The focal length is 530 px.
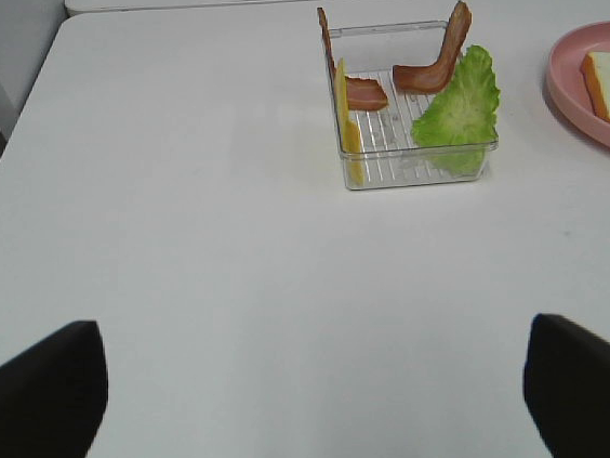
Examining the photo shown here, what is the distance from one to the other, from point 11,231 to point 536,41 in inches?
22.75

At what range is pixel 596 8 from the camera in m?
0.642

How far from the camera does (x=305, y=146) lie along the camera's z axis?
516 mm

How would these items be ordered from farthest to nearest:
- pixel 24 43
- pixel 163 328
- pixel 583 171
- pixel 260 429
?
pixel 24 43 > pixel 583 171 > pixel 163 328 > pixel 260 429

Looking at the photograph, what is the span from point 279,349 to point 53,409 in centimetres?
29.1

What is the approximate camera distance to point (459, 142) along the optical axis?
0.478 metres

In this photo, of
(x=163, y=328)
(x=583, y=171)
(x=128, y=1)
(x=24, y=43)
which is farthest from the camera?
(x=128, y=1)

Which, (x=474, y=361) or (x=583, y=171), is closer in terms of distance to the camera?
(x=474, y=361)

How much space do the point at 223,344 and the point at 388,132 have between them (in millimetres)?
264

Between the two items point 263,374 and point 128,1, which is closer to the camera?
point 263,374

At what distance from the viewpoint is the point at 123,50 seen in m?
0.631

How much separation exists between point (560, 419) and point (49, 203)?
18.63 inches

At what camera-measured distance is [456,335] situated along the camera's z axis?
38.6 cm

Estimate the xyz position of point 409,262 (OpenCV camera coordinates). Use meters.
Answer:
(0.084, 0.027, 0.427)

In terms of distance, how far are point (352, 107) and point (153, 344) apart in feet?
0.995

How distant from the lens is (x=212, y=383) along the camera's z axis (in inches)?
14.63

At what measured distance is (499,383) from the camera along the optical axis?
362 millimetres

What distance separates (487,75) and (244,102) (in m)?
0.244

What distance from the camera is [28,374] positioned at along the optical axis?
9.3cm

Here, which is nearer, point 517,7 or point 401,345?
point 401,345

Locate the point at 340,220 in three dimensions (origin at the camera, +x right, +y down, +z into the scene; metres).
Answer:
(0.030, -0.007, 0.457)

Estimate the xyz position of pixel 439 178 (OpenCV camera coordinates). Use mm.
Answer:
(120, -45, 471)

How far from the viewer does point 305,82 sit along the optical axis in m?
0.578
